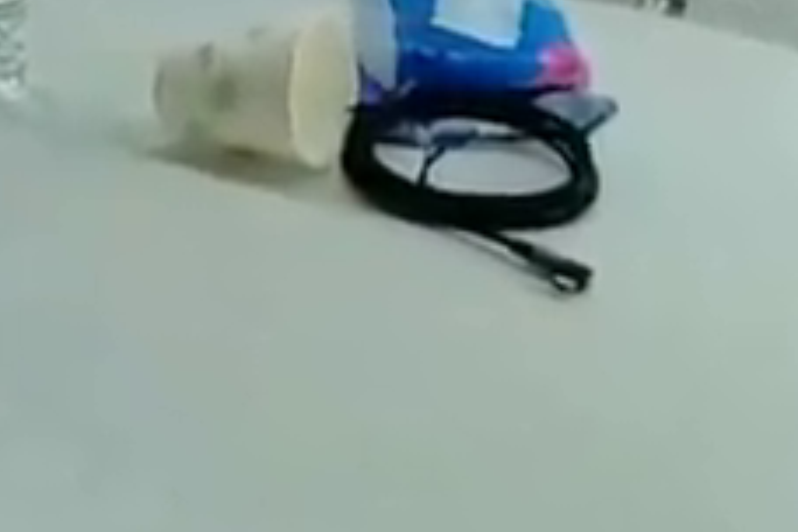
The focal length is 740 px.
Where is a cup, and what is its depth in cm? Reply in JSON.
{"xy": [264, 92], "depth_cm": 32.4}
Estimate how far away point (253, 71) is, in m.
0.328
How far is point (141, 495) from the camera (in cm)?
17.5
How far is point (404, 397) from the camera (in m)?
0.215
